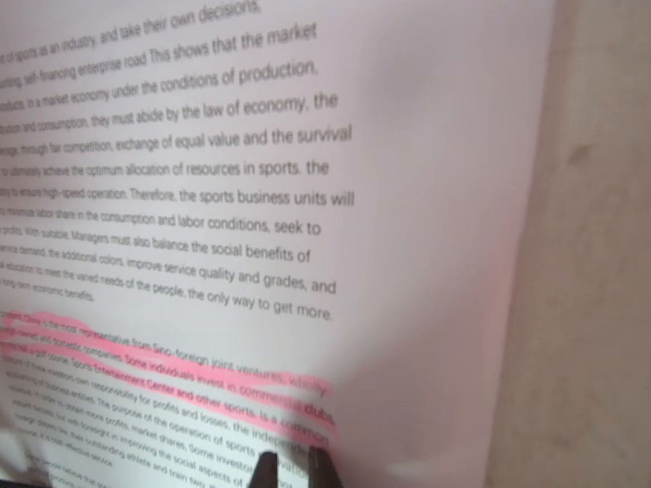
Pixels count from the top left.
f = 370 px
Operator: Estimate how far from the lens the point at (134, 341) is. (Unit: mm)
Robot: Somewhere near 110 mm.
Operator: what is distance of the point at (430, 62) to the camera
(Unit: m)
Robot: I'd estimate 0.071 m.
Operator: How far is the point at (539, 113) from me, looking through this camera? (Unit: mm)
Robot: 67 mm, roughly.
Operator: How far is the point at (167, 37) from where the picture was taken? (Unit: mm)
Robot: 86 mm, roughly.
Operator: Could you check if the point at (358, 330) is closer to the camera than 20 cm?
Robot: yes
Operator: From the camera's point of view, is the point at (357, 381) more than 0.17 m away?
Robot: no
